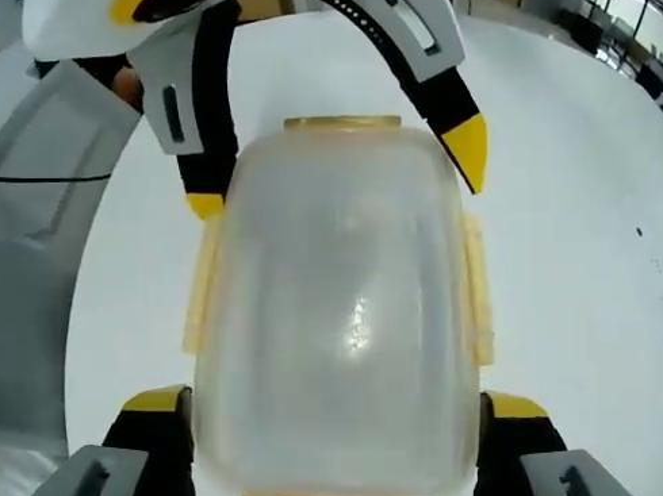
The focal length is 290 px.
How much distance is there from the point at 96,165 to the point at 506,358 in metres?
0.471

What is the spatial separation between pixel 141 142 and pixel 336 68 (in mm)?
248

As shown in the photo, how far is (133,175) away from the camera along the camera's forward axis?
25.1 centimetres

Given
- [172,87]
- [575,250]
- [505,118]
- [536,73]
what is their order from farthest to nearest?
[536,73], [505,118], [575,250], [172,87]

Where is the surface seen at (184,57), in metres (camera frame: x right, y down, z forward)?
(-0.051, -0.068, 0.074)

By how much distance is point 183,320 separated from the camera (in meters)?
0.176

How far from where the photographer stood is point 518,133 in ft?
0.740

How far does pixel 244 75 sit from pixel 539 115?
359mm

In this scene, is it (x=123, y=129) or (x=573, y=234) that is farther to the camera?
(x=123, y=129)

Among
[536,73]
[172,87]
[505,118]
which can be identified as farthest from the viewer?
[536,73]

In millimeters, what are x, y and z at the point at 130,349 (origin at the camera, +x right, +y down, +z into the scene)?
(-154, 75, 169)

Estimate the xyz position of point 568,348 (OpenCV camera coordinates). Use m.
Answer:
(0.167, 0.066, 0.140)

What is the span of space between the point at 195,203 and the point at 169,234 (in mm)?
104

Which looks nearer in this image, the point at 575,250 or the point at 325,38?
the point at 575,250

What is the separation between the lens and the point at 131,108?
0.301 m

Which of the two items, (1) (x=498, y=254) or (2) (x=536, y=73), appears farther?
(2) (x=536, y=73)

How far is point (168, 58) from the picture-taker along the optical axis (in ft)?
0.242

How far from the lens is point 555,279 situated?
0.162 metres

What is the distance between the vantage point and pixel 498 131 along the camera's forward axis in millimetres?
226

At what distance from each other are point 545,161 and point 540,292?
0.453 ft

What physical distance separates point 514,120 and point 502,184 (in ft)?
0.340

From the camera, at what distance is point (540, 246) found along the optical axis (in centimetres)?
17.4

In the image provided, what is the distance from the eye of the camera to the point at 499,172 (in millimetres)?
205
